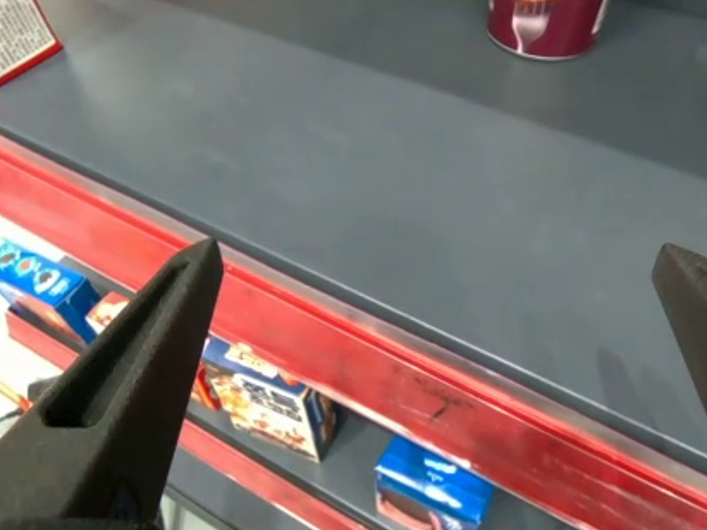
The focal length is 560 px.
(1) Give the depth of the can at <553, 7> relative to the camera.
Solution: It's 31.8 cm away.
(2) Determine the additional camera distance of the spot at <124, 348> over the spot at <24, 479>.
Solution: About 2.3 cm.
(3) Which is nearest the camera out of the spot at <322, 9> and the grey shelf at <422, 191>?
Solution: I'd say the grey shelf at <422, 191>.
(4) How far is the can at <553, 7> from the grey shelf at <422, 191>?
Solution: Looks like 14.2 cm.
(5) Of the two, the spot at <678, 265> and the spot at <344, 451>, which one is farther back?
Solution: The spot at <344, 451> sits farther back.
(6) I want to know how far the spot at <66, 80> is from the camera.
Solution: Approximately 35.3 cm.
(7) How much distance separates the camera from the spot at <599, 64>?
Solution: I'd estimate 34.6 cm.
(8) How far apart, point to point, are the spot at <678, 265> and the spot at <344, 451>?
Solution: roughly 52.0 cm
